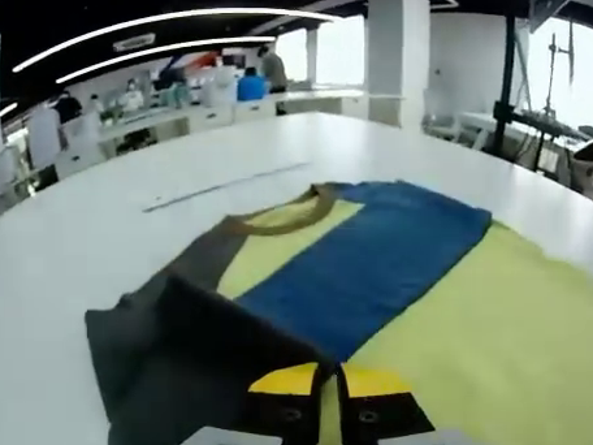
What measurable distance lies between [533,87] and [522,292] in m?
4.93

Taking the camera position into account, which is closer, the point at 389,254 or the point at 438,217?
the point at 389,254

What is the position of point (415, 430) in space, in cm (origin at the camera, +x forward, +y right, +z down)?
(5.3, 3.1, 5.5)

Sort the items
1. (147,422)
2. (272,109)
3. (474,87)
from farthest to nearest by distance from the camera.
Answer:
(474,87) → (272,109) → (147,422)

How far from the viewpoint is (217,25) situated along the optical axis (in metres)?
4.92

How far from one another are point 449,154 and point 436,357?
541 mm

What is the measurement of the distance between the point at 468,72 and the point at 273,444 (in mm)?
5258

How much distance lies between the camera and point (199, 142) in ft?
2.37

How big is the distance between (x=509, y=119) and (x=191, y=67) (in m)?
6.32

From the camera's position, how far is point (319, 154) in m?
0.53

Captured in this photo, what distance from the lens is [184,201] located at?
37.1 cm

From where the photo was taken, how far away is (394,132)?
0.73 metres

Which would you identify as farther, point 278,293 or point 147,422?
point 278,293

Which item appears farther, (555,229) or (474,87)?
(474,87)

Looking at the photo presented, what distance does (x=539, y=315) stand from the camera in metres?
0.14

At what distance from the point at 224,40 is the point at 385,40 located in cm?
400.2

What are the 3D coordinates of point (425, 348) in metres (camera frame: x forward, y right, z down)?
(0.142, 0.078, 0.076)

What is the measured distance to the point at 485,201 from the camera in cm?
32.6

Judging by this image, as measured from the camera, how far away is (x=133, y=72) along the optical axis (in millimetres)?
4640

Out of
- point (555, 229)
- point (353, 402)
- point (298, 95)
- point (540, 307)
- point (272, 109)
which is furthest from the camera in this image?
point (298, 95)

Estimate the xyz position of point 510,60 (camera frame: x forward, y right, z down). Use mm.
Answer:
(547, 624, -529)

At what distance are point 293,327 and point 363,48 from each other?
5.71 m

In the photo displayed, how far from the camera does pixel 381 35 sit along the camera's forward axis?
11.612 ft
